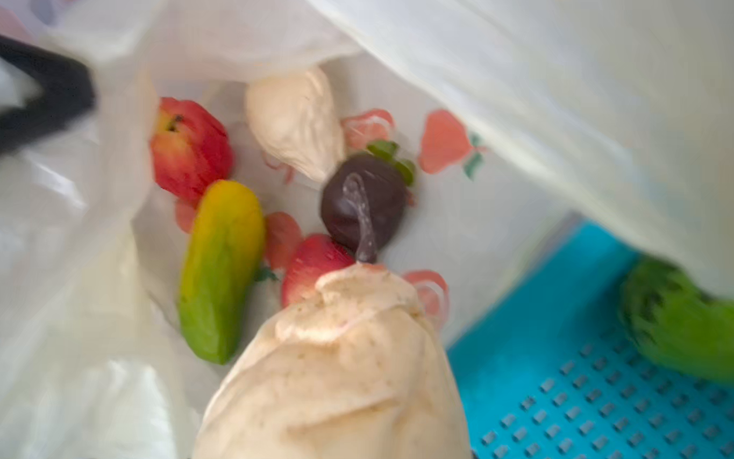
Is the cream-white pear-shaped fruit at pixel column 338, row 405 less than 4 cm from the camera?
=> no
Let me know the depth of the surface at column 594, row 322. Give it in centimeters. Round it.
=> about 22 cm
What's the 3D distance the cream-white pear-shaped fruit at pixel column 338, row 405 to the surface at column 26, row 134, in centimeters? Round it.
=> about 13 cm
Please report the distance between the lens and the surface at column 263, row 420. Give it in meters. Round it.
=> about 0.06 m
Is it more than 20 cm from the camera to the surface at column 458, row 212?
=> yes
